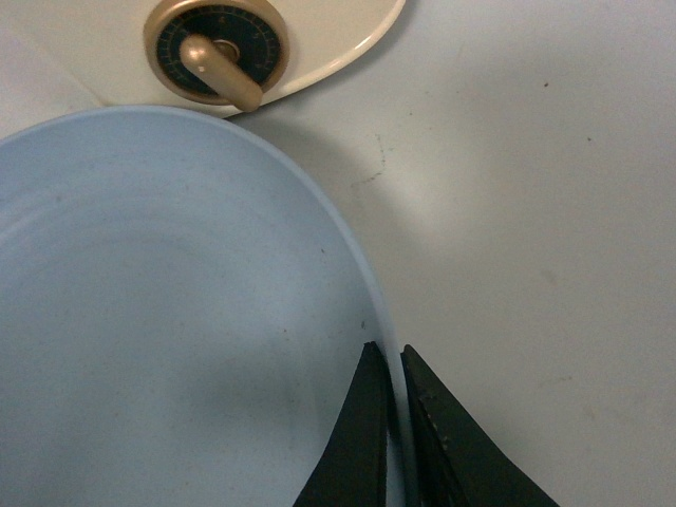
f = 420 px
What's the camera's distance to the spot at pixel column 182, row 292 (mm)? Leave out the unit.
137
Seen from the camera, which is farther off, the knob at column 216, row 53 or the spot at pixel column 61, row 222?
spot at pixel column 61, row 222
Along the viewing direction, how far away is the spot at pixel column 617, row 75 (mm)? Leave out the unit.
141
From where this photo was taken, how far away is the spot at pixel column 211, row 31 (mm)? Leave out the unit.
115
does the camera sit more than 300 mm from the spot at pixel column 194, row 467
no
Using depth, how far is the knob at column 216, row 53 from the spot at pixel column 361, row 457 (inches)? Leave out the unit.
4
